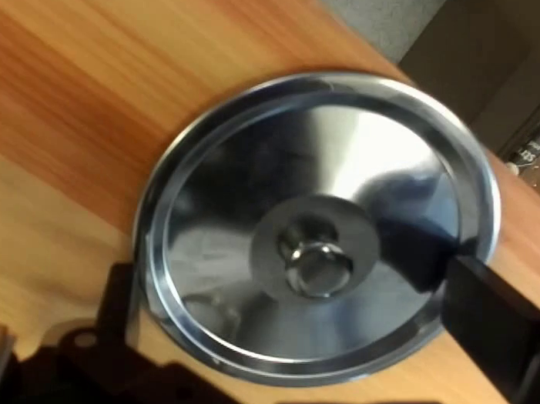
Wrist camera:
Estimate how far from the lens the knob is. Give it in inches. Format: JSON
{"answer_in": 6.1}
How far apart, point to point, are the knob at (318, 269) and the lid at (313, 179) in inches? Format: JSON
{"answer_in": 1.0}
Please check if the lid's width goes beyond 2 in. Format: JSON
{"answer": true}
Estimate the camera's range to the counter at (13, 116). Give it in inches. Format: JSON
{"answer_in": 5.7}
